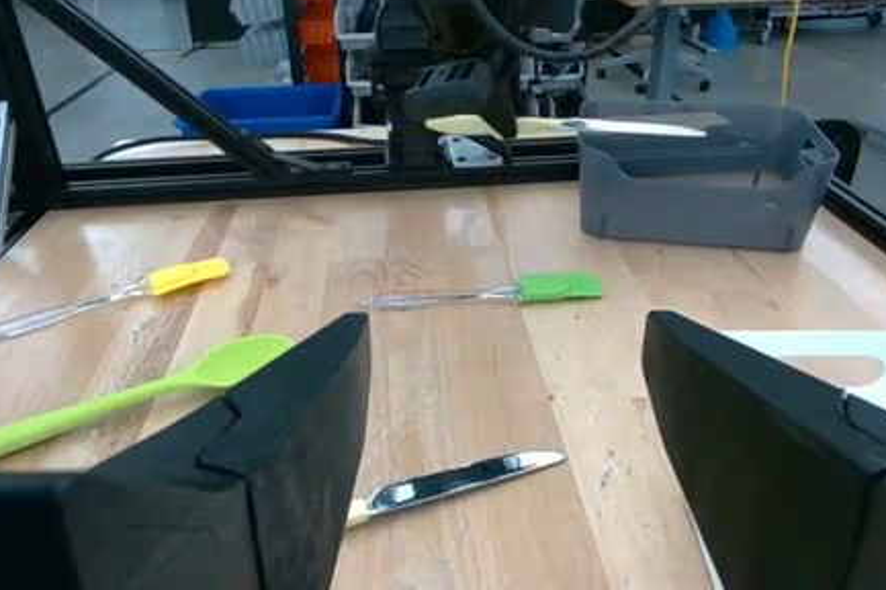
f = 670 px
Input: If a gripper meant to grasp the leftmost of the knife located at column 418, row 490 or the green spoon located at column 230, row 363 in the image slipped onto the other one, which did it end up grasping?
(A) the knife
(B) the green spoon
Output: A
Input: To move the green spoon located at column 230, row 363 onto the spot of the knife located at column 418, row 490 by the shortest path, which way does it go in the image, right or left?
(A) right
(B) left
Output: A
